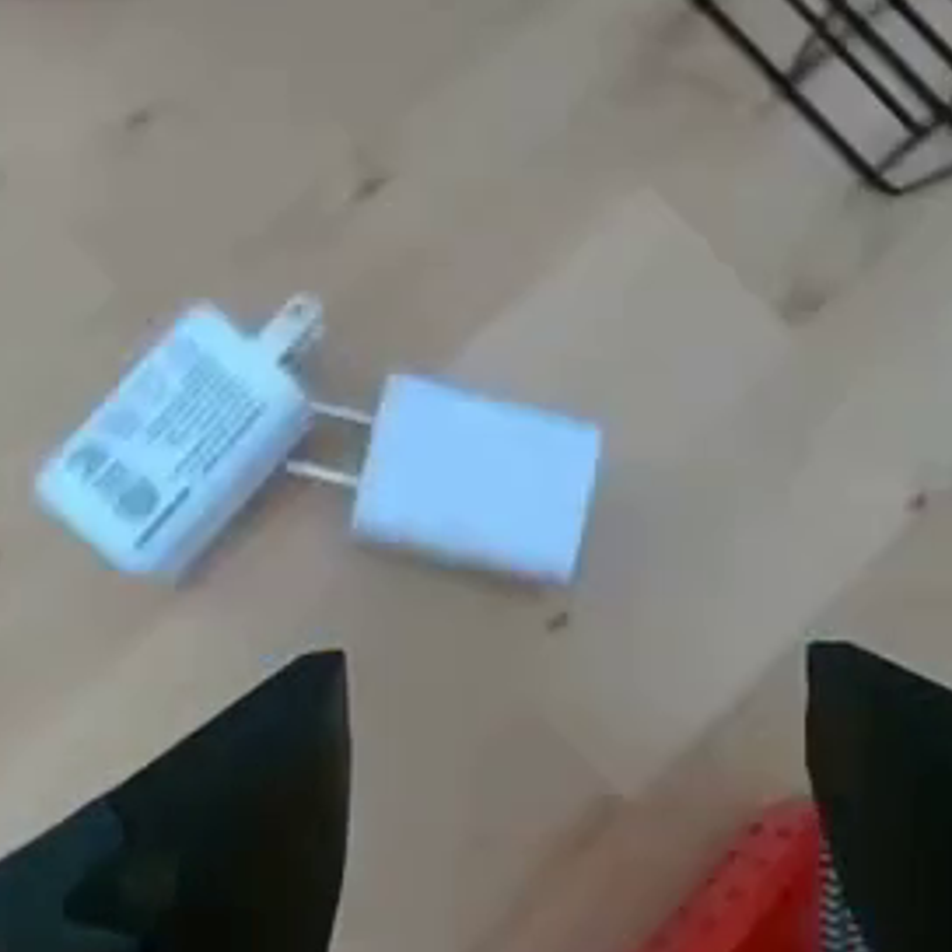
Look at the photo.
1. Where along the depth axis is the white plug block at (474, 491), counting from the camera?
21.9 cm
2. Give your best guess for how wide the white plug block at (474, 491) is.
4.3 cm
